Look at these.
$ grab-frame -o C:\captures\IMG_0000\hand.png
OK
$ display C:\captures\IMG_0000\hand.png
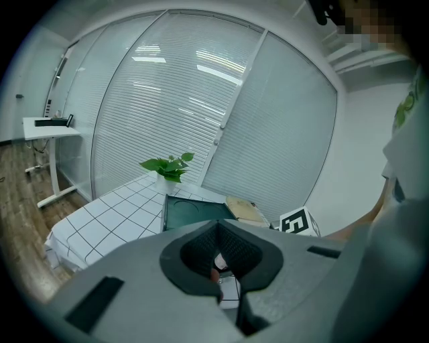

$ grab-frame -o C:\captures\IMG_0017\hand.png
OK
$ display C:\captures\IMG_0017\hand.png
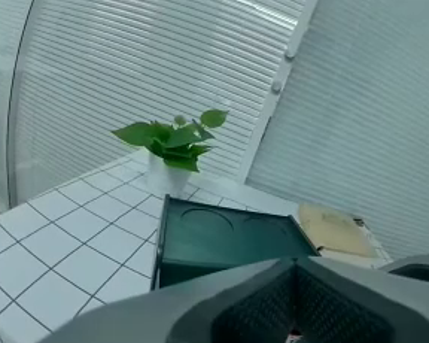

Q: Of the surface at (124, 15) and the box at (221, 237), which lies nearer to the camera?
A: the box at (221, 237)
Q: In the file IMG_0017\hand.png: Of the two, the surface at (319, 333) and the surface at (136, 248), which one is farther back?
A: the surface at (136, 248)
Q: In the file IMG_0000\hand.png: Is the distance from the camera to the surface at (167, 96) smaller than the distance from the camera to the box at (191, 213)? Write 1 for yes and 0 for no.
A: 0
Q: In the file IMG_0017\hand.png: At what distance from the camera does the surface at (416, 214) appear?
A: approximately 65.3 cm
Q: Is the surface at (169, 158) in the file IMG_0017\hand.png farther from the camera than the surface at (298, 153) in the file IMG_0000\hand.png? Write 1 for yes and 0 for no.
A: 0
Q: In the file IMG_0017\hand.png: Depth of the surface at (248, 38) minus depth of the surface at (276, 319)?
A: approximately 53.4 cm
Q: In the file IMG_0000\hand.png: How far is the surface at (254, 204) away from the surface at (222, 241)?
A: approximately 77.0 cm
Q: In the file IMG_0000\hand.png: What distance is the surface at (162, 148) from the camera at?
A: approximately 64.9 cm
